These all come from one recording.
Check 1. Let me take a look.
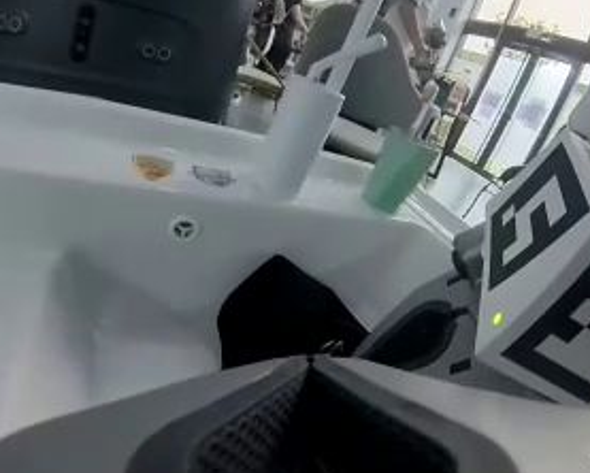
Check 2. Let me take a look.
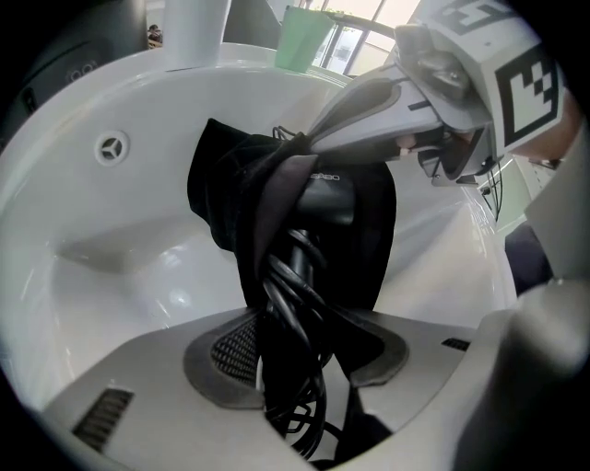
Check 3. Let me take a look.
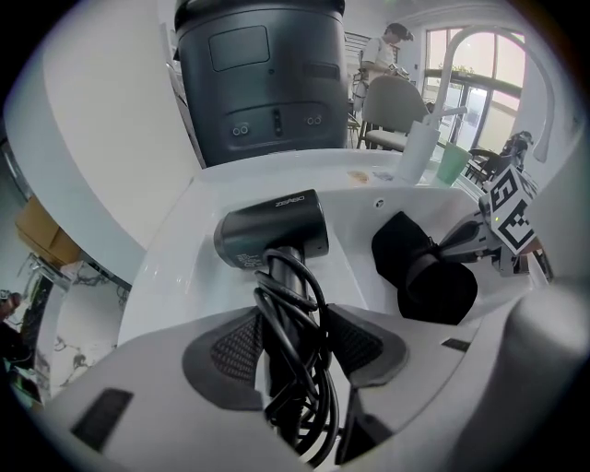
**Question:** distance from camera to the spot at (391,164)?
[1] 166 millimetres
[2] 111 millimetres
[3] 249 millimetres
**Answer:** 3

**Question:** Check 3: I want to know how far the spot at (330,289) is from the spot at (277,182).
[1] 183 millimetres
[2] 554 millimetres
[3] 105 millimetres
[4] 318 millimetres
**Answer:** 1

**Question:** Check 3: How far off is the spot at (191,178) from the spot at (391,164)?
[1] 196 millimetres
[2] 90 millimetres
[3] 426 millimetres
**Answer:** 3

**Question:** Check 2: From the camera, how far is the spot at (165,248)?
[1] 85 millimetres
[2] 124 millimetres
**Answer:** 2

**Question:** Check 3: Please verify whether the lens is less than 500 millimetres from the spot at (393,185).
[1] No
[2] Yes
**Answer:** 2

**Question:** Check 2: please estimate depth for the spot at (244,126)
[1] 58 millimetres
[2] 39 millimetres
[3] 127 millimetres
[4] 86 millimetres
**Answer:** 3

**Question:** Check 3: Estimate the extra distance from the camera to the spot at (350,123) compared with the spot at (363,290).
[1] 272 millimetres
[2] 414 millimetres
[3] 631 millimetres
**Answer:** 3

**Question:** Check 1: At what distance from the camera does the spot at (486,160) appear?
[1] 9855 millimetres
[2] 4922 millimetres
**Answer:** 2

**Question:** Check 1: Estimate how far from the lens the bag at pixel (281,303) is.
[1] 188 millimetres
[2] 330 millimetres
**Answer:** 2

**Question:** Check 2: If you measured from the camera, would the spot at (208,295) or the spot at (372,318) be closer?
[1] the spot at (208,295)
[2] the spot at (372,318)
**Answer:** 2

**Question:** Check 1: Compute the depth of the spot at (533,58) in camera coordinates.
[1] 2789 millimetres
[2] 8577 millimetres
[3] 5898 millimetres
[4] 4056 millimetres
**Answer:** 4

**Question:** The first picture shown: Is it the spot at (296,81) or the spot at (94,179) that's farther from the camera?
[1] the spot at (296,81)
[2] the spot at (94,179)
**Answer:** 1

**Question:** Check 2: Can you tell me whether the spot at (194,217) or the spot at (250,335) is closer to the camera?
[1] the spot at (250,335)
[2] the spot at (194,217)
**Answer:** 1

